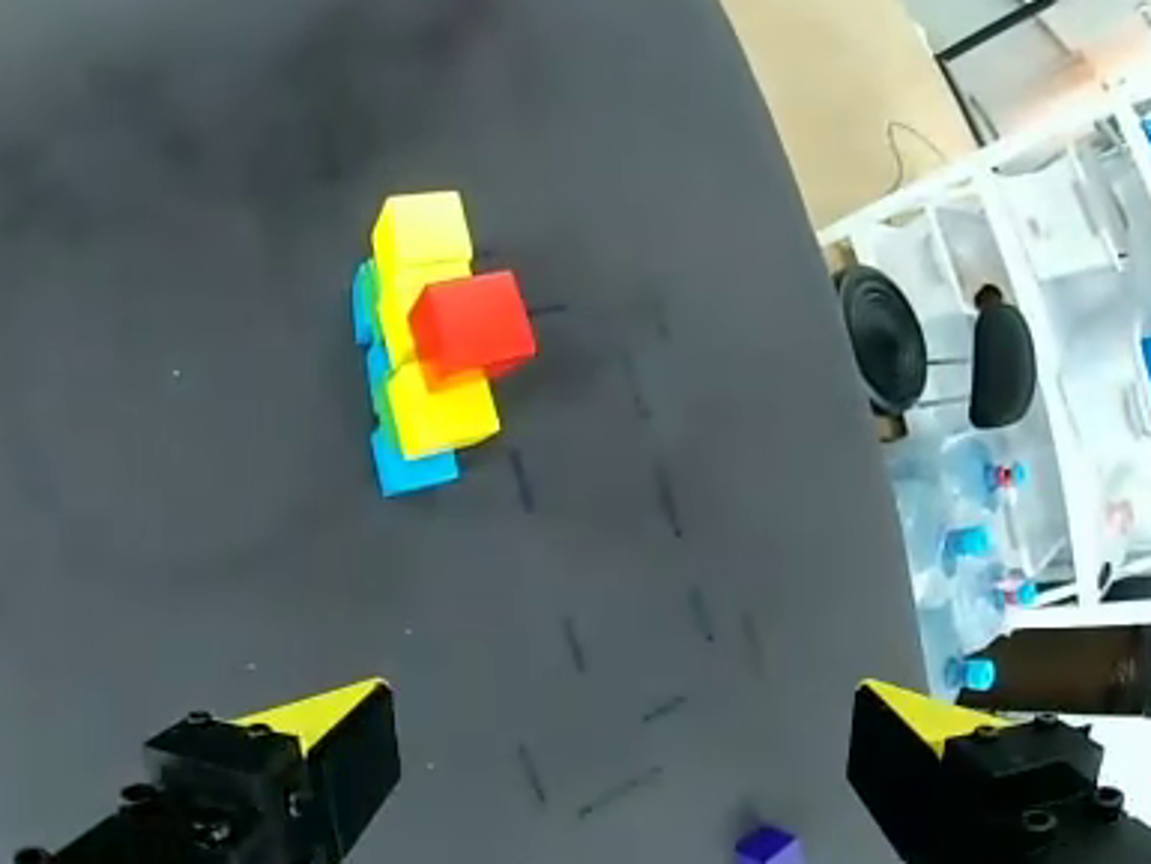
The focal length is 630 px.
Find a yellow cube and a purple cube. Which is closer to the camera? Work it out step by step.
Yellow cube: at (452, 417), depth: about 21.2 cm
Purple cube: at (769, 862), depth: about 33.1 cm
Comparison: 21.2 < 33.1
Closer: yellow cube
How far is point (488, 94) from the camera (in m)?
0.33
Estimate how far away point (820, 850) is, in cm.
39.4
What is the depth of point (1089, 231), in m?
1.05
